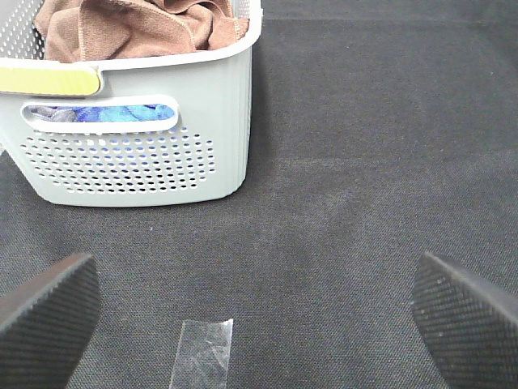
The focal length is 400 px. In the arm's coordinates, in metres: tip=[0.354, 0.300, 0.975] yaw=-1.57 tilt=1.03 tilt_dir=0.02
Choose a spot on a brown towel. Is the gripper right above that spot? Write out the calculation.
Brown towel: pixel (137, 27)
Going straight down, the gripper lands: below the image
Offset right in the image ≈ -0.133 m
Offset up in the image ≈ 0.358 m
Image right, in the arm's axes = (cos(yaw), sin(yaw)) = (cos(-1.57), sin(-1.57)) = (0.001, -1.000)
Image up, in the arm's axes = (-sin(yaw), cos(yaw)) = (1.000, 0.001)
Move = offset right · image right + offset up · image up = -0.133 · (0.001, -1.000) + 0.358 · (1.000, 0.001) = (0.358, 0.133) m
New position = tip + move = (0.354, 0.300) + (0.358, 0.133) = (0.712, 0.433) m
Distance to move = √(0.358² + 0.133²) = 0.382 m
Lined up (within 0.02 m)? 0.382 ≥ 0.02, so no
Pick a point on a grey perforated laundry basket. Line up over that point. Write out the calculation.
Grey perforated laundry basket: pixel (137, 163)
Going straight down, the gripper lands: below the image
Offset right in the image ≈ -0.112 m
Offset up in the image ≈ 0.192 m
Image right, in the arm's axes = (cos(yaw), sin(yaw)) = (cos(-1.57), sin(-1.57)) = (0.001, -1.000)
Image up, in the arm's axes = (-sin(yaw), cos(yaw)) = (1.000, 0.001)
Move = offset right · image right + offset up · image up = -0.112 · (0.001, -1.000) + 0.192 · (1.000, 0.001) = (0.192, 0.112) m
New position = tip + move = (0.354, 0.300) + (0.192, 0.112) = (0.546, 0.412) m
Distance to move = √(0.192² + 0.112²) = 0.222 m
Lined up to begin with (within 0.02 m)? 0.222 ≥ 0.02, so no
